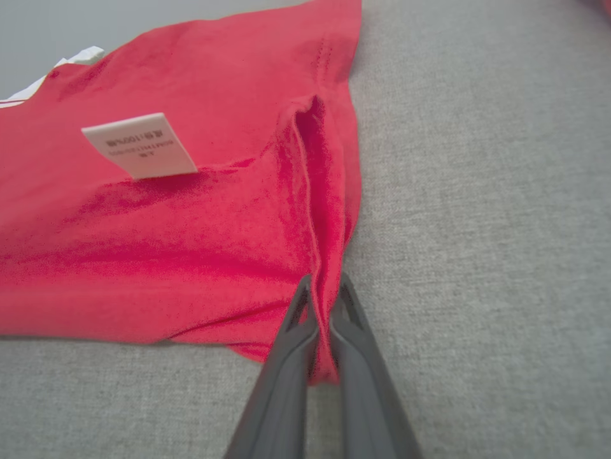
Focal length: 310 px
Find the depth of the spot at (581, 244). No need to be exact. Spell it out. eighty-six millimetres
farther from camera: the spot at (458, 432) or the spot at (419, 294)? the spot at (419, 294)
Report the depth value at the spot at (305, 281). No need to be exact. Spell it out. ninety-six millimetres
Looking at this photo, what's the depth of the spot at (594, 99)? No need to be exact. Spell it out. one hundred thirteen millimetres
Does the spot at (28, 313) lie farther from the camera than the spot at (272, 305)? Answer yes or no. yes
